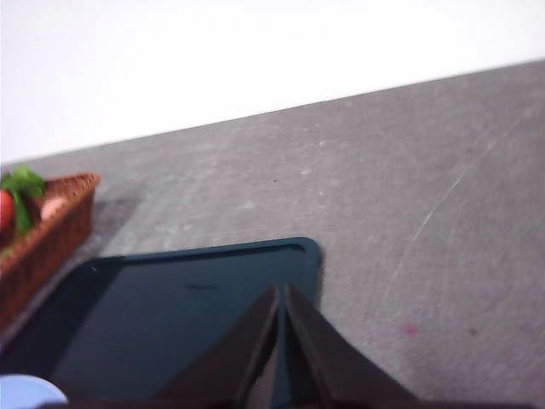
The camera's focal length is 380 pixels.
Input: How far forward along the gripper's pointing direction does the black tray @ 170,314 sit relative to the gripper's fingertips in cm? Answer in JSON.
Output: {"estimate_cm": 15.7}
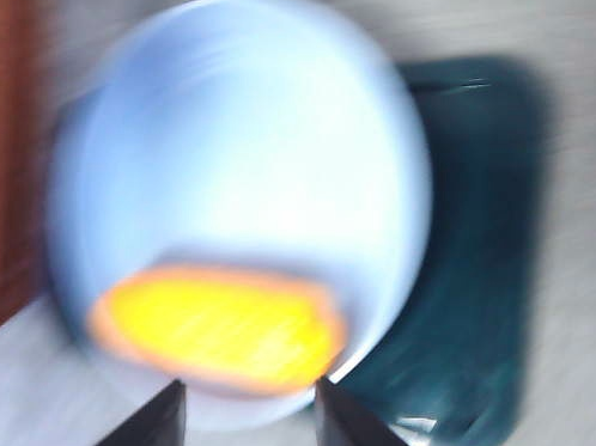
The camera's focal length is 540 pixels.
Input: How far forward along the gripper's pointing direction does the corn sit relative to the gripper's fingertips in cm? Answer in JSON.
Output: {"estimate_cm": 10.6}
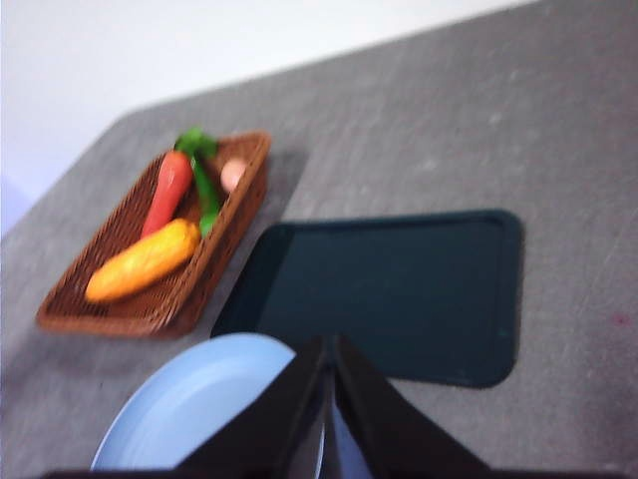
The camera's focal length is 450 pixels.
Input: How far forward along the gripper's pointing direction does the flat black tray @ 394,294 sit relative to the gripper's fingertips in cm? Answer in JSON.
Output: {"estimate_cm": 22.9}
